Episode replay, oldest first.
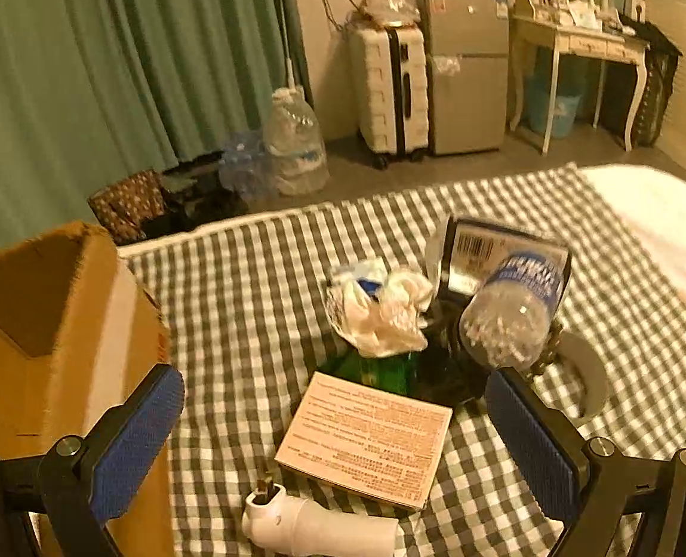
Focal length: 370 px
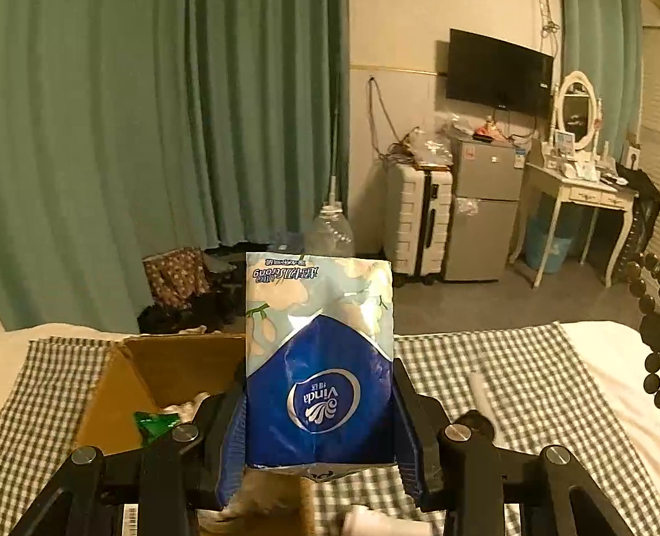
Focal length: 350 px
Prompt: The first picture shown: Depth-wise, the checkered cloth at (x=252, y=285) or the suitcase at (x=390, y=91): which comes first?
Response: The checkered cloth.

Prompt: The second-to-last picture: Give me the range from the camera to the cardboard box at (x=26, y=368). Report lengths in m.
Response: 0.292 m.

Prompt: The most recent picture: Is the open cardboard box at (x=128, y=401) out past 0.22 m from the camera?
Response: Yes.

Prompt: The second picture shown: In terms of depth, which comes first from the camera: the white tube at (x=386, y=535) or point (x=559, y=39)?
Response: The white tube at (x=386, y=535).

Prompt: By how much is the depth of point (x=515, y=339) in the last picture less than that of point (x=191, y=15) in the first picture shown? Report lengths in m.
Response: 0.759 m.

